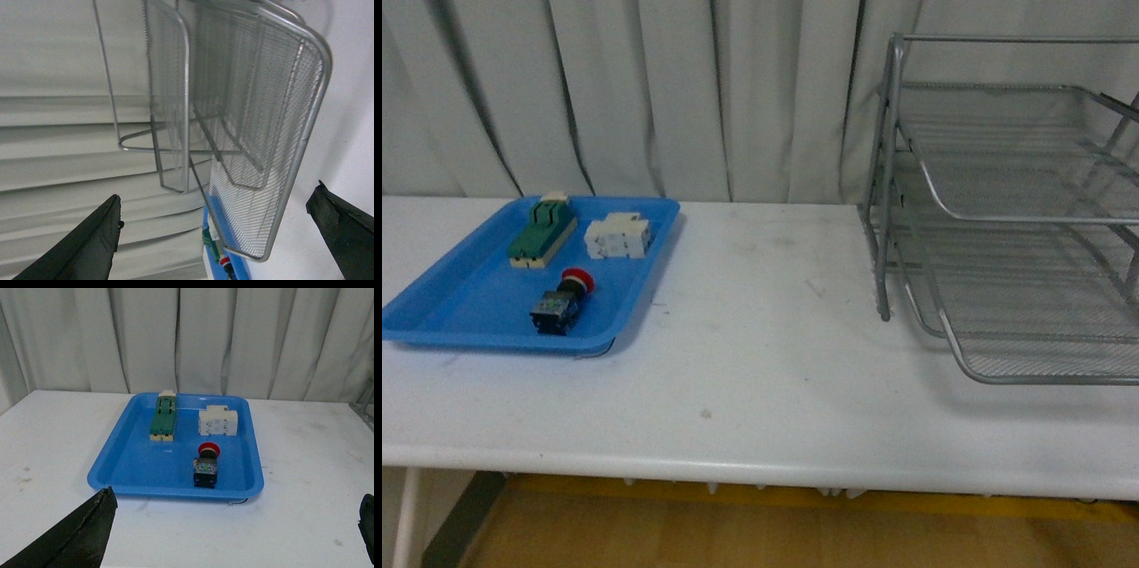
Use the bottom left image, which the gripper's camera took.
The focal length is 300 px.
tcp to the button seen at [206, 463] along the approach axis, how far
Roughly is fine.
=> roughly 307 millimetres
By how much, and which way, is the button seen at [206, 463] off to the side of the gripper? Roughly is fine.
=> 7 millimetres left
